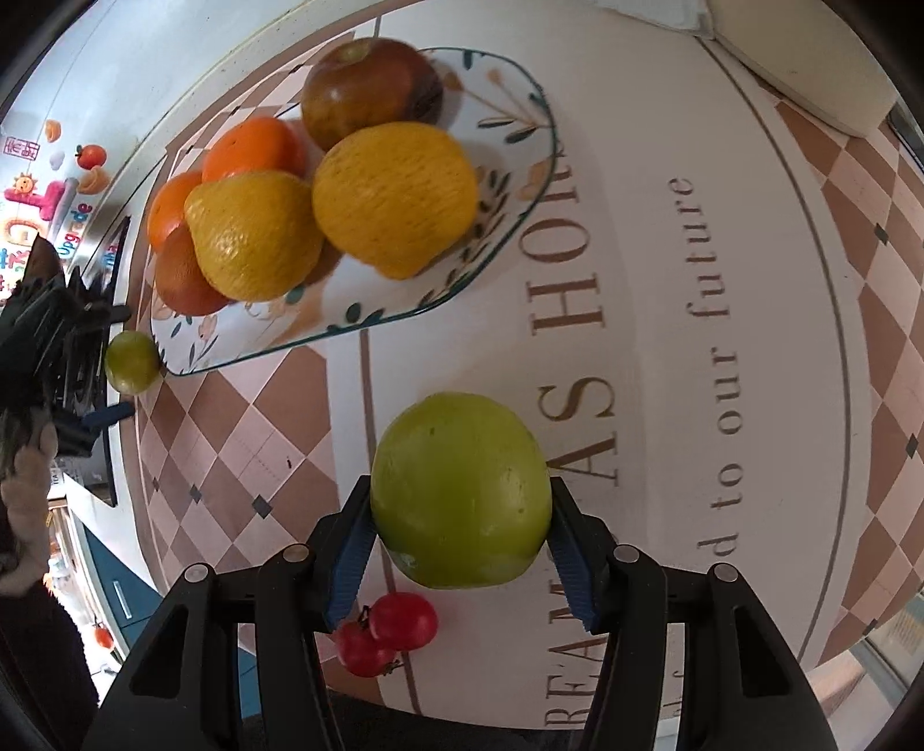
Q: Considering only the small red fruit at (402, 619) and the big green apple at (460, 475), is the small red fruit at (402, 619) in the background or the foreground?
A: The background.
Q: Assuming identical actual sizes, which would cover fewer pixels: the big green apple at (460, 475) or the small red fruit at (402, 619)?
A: The small red fruit.
